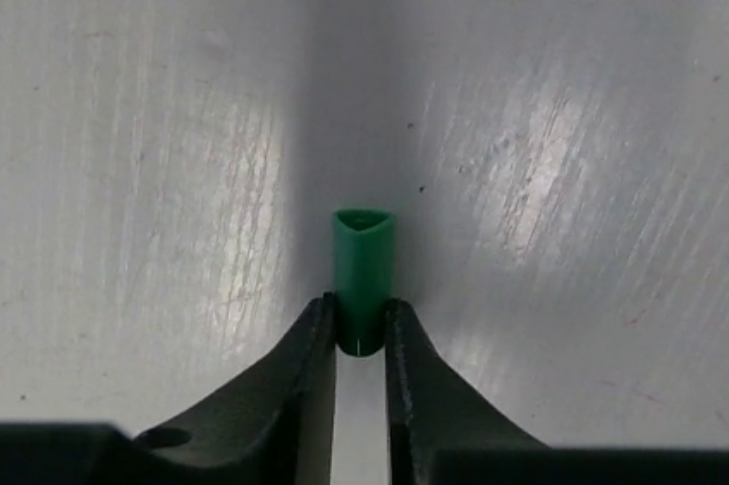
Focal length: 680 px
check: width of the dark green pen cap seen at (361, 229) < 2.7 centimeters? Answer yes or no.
yes
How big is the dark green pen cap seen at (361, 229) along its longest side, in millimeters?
Maybe 32 millimeters.
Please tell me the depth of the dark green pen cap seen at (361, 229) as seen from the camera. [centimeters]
Roughly 13.5 centimeters.
